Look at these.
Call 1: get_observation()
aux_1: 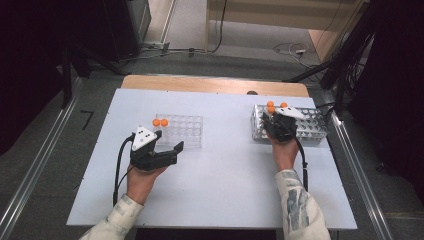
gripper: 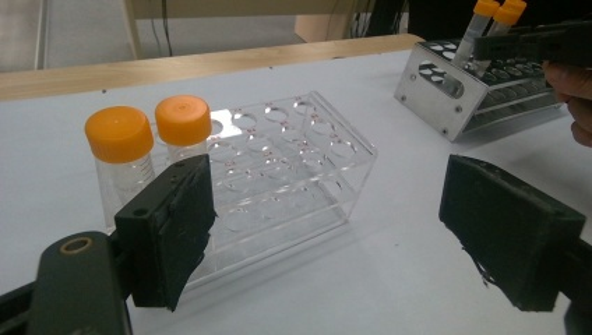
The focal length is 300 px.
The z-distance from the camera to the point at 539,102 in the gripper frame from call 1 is 392 mm.
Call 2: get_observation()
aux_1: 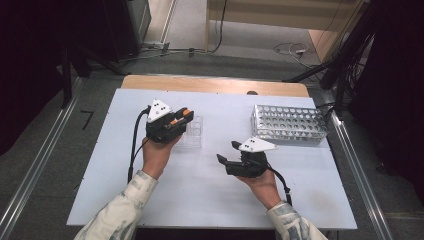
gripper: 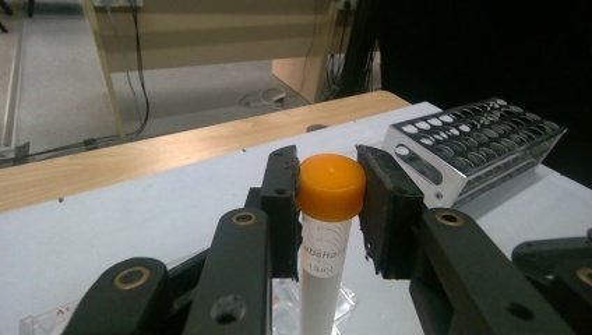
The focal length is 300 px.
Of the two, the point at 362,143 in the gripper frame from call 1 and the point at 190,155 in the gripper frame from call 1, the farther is the point at 362,143 in the gripper frame from call 1.
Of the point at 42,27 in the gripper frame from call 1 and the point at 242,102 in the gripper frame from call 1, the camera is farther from the point at 42,27 in the gripper frame from call 1.
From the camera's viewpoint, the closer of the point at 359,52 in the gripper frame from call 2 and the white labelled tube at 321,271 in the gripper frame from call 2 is the white labelled tube at 321,271 in the gripper frame from call 2.
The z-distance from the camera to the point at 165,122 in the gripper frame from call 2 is 1656 mm.
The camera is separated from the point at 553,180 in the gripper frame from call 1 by 319 mm.
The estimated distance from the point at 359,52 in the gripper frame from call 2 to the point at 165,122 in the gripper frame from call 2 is 1083 mm.
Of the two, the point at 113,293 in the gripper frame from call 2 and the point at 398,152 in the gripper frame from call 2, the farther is the point at 398,152 in the gripper frame from call 2.
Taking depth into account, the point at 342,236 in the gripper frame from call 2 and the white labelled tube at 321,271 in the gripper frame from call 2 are 20 mm apart.
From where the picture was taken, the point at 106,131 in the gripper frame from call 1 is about 103 mm away.
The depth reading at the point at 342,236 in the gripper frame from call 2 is 106 mm.
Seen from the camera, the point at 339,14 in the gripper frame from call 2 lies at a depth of 1655 mm.
